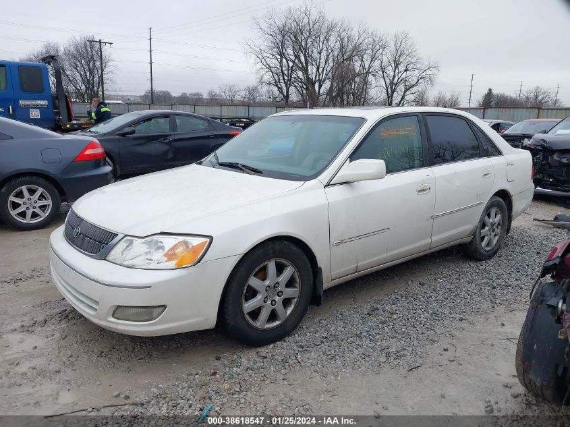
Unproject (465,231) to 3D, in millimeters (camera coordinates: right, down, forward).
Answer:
(1830, 178, 4613)

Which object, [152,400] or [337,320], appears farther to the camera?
[337,320]

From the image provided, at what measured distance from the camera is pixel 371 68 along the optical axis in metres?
49.0

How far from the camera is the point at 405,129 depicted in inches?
164

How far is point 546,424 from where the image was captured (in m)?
2.47

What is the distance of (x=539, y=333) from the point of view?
90.6 inches

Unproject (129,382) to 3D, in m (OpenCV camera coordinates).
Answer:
(-0.94, 1.02, 2.76)

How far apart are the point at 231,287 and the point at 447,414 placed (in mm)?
1450

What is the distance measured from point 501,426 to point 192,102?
2241 inches

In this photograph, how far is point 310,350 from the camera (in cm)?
312

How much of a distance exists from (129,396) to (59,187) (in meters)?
4.20

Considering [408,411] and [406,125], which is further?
[406,125]

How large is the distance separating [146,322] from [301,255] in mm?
1120

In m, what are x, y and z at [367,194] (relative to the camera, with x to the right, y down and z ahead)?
(0.65, -0.15, 3.58)

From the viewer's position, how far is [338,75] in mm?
43219

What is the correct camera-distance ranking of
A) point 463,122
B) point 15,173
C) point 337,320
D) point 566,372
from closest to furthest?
point 566,372
point 337,320
point 463,122
point 15,173

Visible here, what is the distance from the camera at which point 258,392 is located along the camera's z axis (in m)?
2.68

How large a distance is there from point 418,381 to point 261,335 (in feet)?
3.42

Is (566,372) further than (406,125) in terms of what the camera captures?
No

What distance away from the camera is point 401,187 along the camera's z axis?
3840mm

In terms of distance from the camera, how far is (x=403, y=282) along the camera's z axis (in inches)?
172

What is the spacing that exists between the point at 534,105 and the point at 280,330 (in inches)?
1767

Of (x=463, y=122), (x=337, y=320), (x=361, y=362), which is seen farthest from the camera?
(x=463, y=122)
